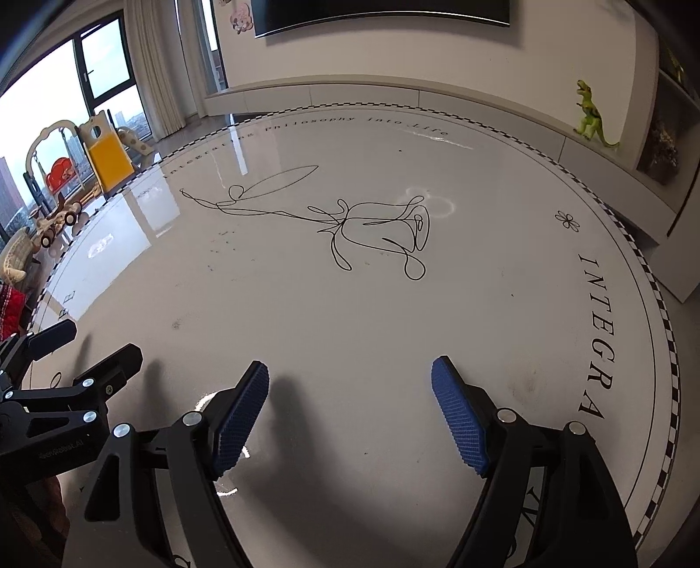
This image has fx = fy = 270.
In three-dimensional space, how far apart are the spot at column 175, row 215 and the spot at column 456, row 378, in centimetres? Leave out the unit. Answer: 28.3
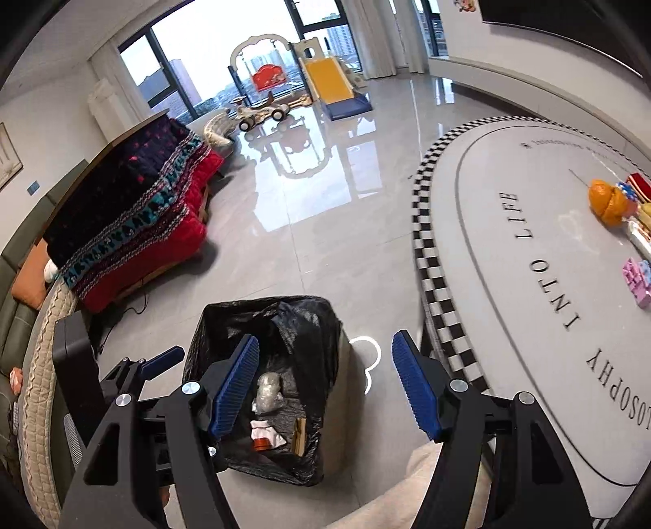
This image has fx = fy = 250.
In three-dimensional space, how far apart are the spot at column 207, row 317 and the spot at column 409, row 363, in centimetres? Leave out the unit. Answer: 55.3
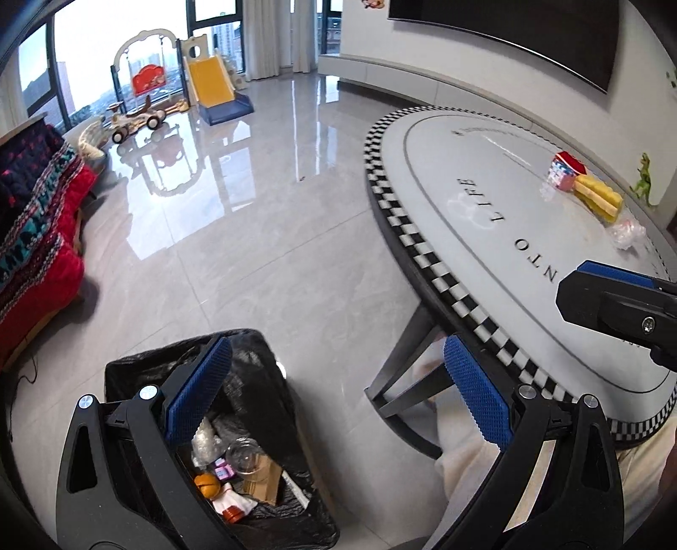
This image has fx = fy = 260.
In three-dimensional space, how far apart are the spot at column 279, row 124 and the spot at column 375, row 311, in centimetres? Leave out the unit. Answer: 135.3
